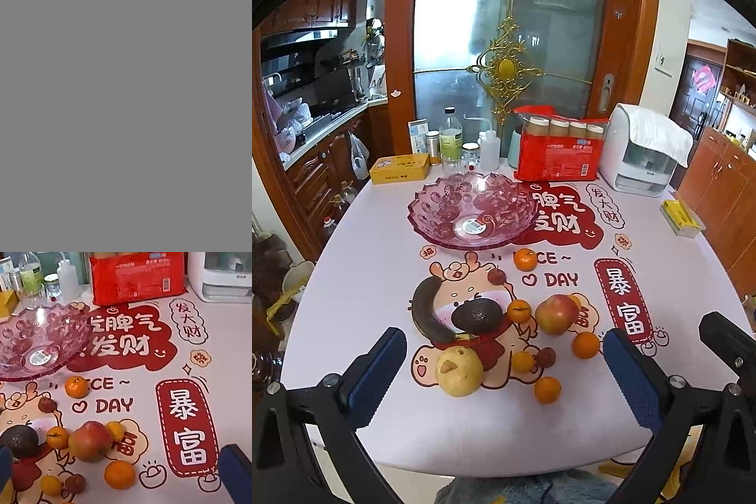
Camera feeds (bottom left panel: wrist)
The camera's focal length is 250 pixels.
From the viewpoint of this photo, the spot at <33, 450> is 38.0 centimeters away.
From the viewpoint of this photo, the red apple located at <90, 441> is 35.8 centimeters away.
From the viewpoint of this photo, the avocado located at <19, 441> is 37.0 centimeters away.
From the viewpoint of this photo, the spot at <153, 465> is 38.3 centimeters away.
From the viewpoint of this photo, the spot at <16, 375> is 48.9 centimeters away.
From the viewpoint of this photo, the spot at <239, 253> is 59.3 centimeters away.
